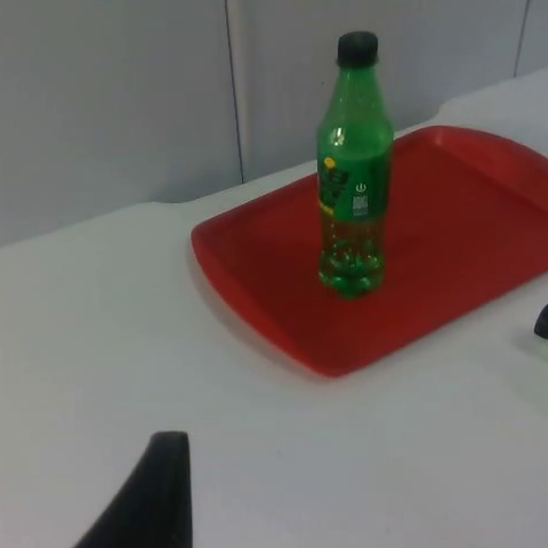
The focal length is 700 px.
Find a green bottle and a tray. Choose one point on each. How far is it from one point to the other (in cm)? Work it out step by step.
Green bottle: at (356, 130), depth ≈ 55.2 cm
Tray: at (478, 217), depth ≈ 73.5 cm
Gap in the image plane ≈ 17.3 cm
Depth gap = 73.5 − 55.2 = 18.3 cm
Straight-line distance = √(gap in the image plane² + depth gap²) = √(17.3² + 18.3²) = 25.2 cm
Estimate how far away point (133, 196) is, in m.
0.817
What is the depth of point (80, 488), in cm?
54.7
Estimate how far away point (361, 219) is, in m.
0.596
